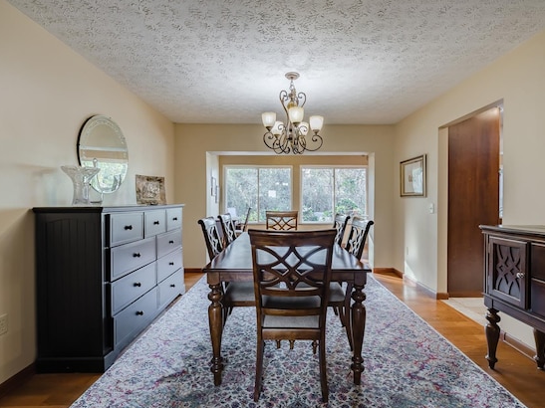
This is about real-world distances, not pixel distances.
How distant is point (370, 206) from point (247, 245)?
294cm

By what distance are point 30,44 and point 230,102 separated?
203 cm

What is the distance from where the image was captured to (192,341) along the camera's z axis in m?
2.49

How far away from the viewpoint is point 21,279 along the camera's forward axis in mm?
2003

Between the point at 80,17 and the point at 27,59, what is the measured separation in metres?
0.45

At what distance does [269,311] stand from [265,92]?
2.47 m

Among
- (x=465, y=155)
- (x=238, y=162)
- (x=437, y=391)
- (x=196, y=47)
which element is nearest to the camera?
(x=437, y=391)

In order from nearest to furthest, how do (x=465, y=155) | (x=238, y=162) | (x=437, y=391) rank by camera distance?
1. (x=437, y=391)
2. (x=465, y=155)
3. (x=238, y=162)

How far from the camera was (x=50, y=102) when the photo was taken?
2.26 meters

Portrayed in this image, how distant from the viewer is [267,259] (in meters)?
2.16

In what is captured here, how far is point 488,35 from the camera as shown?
215 centimetres

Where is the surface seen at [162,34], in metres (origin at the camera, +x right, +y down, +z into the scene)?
(-0.79, -1.23, 2.20)

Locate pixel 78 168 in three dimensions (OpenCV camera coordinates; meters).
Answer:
(-1.47, -0.27, 2.32)

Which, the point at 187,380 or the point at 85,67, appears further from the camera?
the point at 85,67

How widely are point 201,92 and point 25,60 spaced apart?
163 centimetres

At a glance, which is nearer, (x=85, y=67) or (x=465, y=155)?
(x=85, y=67)

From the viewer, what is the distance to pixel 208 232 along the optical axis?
2414 millimetres

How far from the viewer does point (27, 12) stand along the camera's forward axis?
199 centimetres

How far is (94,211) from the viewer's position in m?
2.07

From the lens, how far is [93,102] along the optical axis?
280 cm

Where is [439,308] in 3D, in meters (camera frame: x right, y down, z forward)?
(1.82, 1.14, 3.23)

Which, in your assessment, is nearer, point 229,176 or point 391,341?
point 391,341

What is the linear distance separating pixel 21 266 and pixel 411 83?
365 centimetres
